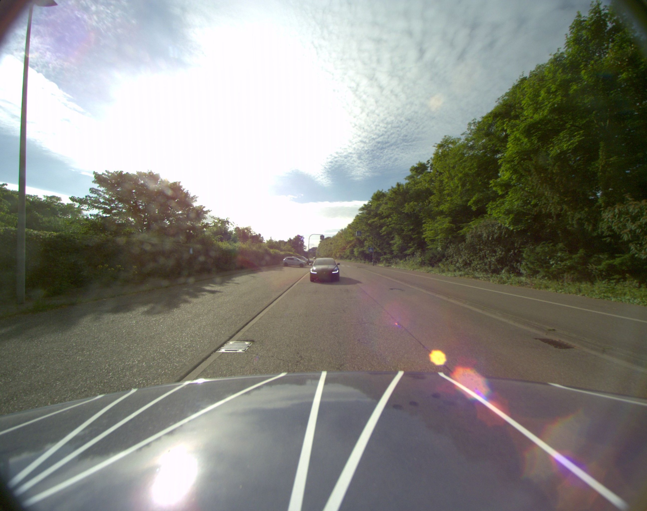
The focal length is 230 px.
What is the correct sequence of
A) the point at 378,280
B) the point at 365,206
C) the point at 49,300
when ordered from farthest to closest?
the point at 365,206
the point at 378,280
the point at 49,300

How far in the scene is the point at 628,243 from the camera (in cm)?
699

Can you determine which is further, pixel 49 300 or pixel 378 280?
pixel 378 280

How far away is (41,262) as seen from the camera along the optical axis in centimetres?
706

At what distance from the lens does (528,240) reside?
1189cm

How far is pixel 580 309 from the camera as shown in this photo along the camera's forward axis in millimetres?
7601

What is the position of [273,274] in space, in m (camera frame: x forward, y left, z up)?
(19.69, 4.48, -1.46)

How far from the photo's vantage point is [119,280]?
9.56 m

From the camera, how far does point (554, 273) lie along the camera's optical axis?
32.1 feet

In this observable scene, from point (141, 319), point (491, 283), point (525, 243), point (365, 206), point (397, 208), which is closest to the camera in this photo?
point (141, 319)

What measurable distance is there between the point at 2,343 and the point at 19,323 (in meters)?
1.54

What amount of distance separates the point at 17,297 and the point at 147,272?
21.0ft

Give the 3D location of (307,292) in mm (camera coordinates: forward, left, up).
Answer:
(10969, 845, -1645)

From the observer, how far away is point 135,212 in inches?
784

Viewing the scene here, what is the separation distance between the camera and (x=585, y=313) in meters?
7.03

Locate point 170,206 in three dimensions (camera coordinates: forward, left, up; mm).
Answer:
(20841, 14139, 4682)

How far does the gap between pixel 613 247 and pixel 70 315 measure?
18142 millimetres

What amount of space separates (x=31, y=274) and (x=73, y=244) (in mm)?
1504

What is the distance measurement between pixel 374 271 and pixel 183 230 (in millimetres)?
21529

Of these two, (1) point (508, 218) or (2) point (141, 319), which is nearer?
(2) point (141, 319)

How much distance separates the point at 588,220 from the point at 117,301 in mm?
17174

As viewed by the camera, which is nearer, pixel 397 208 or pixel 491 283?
pixel 491 283

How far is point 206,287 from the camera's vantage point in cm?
1176
